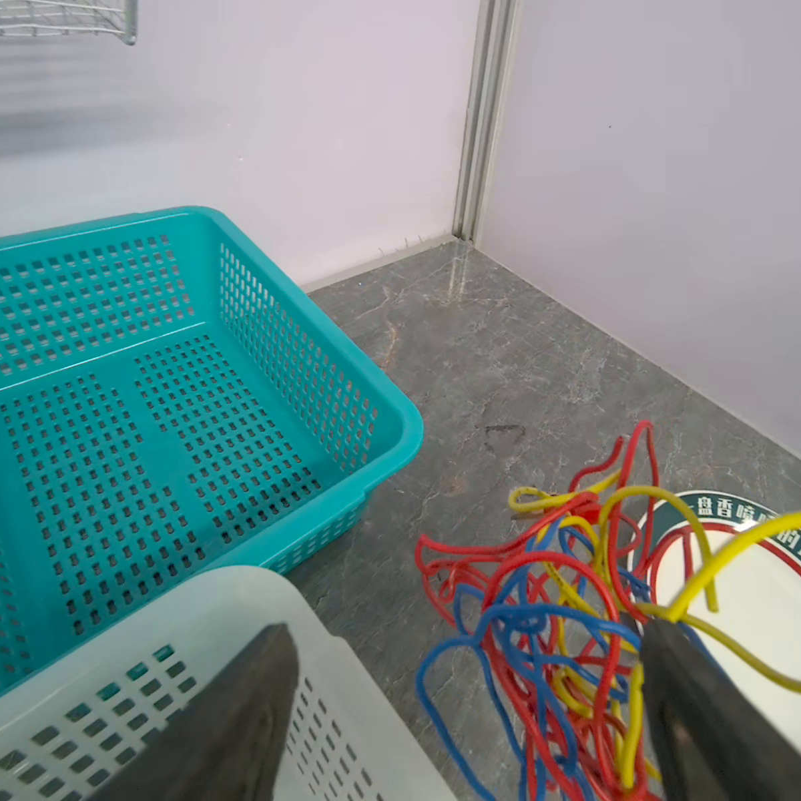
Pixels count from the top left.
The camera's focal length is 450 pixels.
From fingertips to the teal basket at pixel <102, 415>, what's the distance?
41.7 cm.
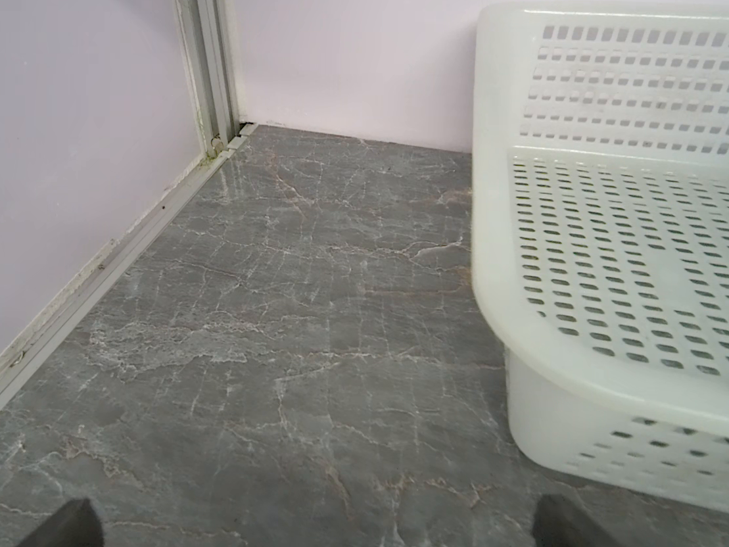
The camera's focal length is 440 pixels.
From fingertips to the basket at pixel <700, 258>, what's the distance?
31.9 cm.
